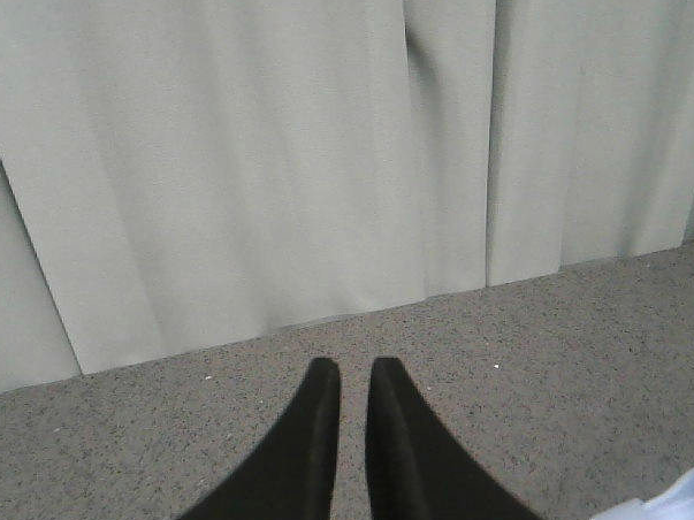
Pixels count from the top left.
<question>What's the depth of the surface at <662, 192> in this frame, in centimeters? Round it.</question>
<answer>The surface at <662, 192> sits about 63 cm away.</answer>
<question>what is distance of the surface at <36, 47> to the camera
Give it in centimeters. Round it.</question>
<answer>Roughly 41 cm from the viewpoint.</answer>
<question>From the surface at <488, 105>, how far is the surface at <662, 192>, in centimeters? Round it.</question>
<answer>Straight line: 26 cm.</answer>
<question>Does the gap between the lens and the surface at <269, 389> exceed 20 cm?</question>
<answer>Yes</answer>
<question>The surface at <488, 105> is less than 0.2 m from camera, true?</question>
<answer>No</answer>
